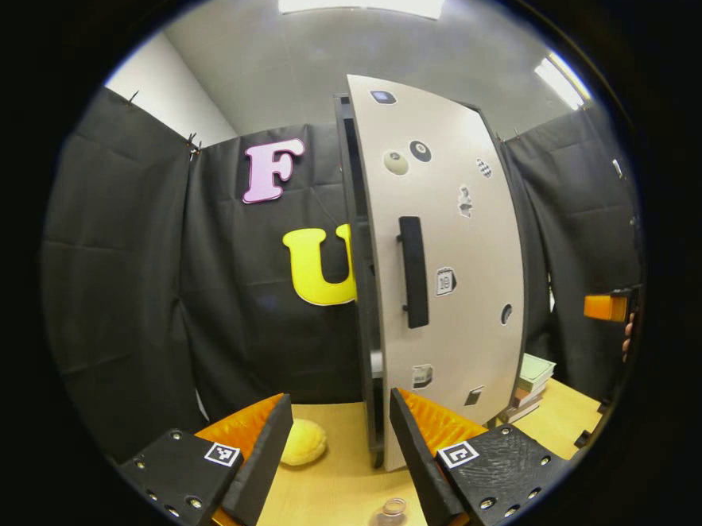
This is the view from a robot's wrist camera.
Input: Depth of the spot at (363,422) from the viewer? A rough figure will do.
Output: Roughly 67 cm.
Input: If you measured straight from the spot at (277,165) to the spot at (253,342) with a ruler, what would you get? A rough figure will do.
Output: Roughly 86 cm.
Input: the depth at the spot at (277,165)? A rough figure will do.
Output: Roughly 102 cm.
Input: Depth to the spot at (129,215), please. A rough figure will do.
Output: Roughly 71 cm.
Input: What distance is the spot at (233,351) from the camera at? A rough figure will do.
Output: Roughly 88 cm.
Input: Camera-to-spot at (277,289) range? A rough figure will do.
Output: Roughly 90 cm.
